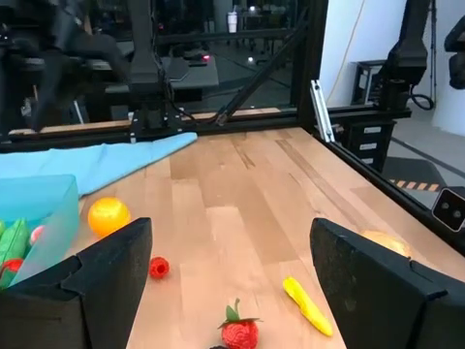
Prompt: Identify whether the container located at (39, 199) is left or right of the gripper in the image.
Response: Left.

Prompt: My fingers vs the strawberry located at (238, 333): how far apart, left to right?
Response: Right 1.9 centimeters.

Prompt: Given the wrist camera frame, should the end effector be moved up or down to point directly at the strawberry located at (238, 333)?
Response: Down.

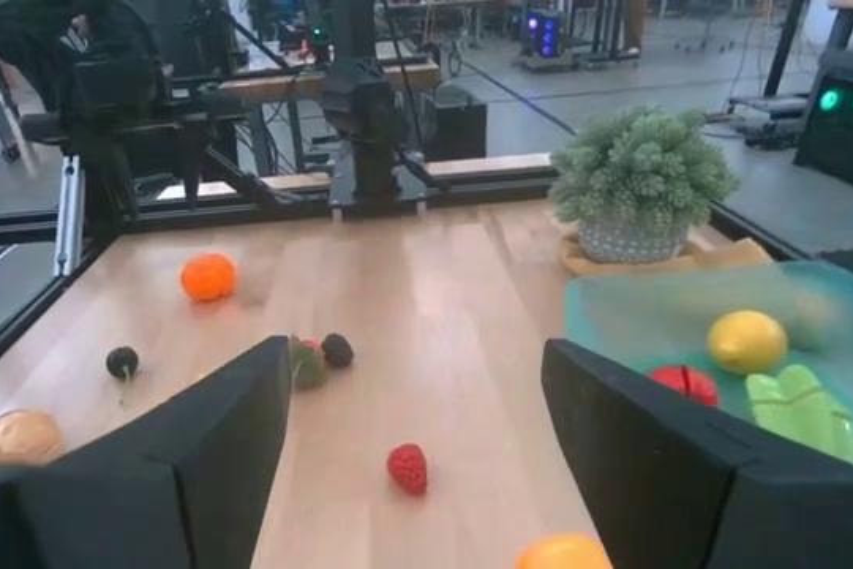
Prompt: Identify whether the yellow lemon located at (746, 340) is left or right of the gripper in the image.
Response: Right.

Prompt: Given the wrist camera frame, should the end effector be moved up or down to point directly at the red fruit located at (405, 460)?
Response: Down.

